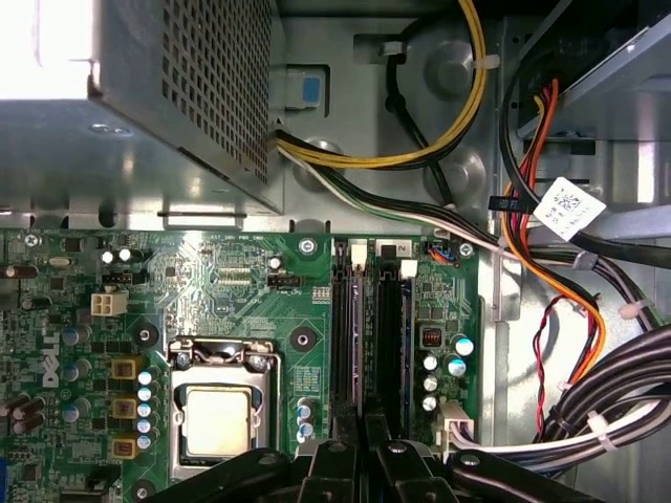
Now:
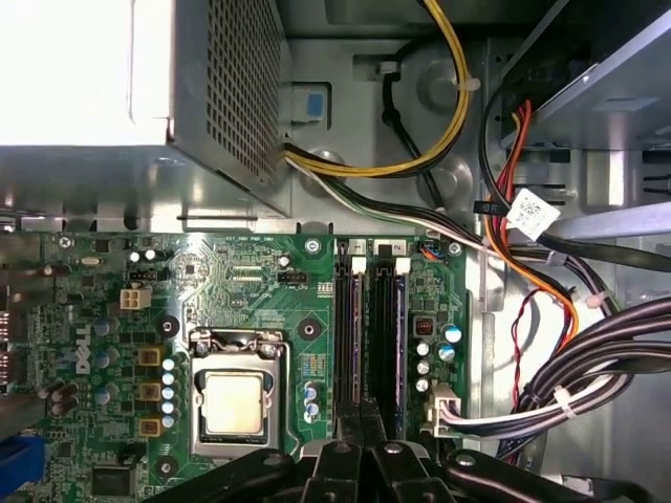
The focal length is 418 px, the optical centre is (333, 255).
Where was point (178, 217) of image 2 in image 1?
[159, 213]
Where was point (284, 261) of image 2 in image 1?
[275, 263]
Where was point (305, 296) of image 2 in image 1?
[299, 301]
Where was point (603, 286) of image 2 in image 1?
[640, 294]
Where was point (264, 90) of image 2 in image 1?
[250, 64]
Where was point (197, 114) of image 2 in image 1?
[145, 67]
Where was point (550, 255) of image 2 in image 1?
[578, 257]
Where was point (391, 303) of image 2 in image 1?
[395, 310]
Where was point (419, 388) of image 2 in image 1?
[426, 406]
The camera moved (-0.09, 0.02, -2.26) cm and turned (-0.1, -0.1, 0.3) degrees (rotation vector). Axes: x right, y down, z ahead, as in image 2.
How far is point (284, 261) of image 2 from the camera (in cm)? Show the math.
Match in image 1: (275, 263)
Lens distortion: small
Without the rotation = (275, 263) rotated by (0.1, 0.1, -0.3) degrees = (276, 263)
Shift in x = 276 - 284 = -8 px, too small to triangulate
Depth by eye: about 21.3 cm
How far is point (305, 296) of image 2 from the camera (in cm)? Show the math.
Match in image 1: (299, 301)
Lens distortion: small
Without the rotation = (299, 301) rotated by (0.1, 0.1, -0.3) degrees = (300, 300)
Shift in x = 300 - 305 = -5 px, too small to triangulate
Depth by eye: about 21.6 cm
